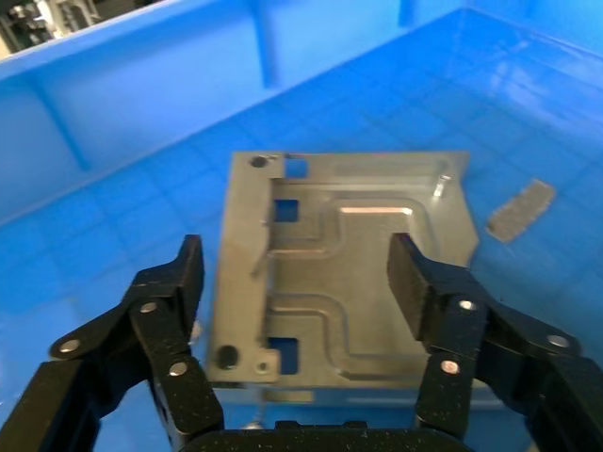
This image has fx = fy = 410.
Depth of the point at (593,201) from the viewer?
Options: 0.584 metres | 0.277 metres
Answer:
0.277 metres
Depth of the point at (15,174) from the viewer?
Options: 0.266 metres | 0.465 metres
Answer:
0.266 metres
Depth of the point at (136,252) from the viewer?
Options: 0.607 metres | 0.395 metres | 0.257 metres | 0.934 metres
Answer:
0.257 metres
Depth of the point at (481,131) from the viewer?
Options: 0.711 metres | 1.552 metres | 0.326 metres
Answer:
0.326 metres
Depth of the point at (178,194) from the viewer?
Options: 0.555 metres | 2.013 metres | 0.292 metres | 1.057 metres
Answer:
0.292 metres
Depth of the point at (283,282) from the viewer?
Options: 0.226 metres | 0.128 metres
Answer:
0.226 metres
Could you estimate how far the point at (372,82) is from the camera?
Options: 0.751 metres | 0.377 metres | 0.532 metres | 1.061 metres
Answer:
0.377 metres
